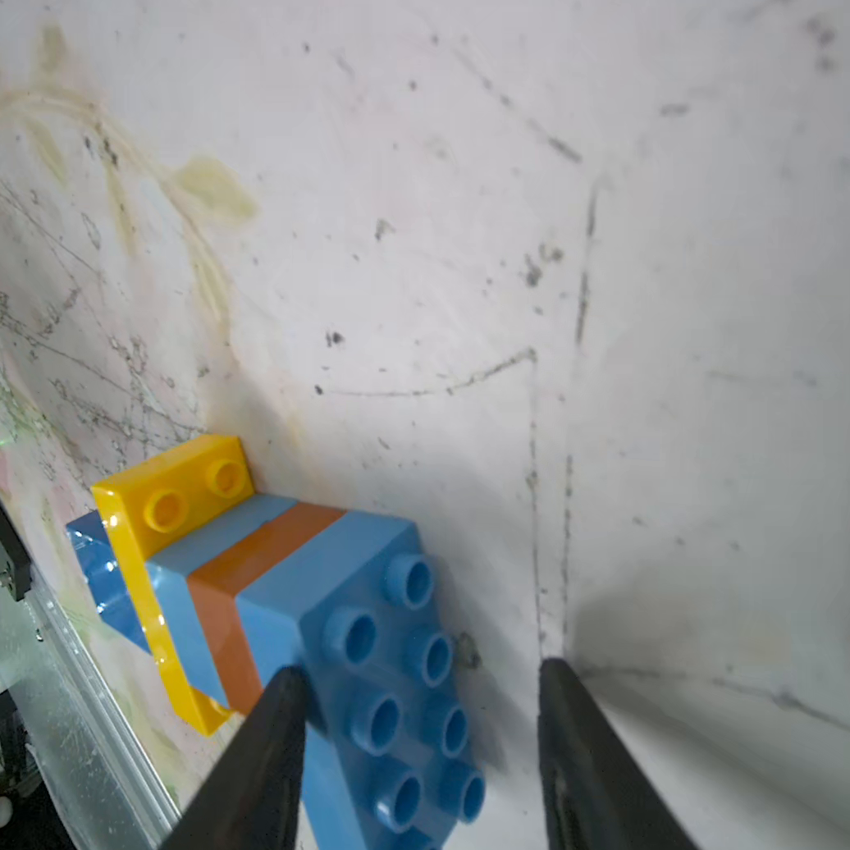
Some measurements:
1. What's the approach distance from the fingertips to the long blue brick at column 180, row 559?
0.03 metres
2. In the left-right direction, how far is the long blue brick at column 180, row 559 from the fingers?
0.05 metres to the left
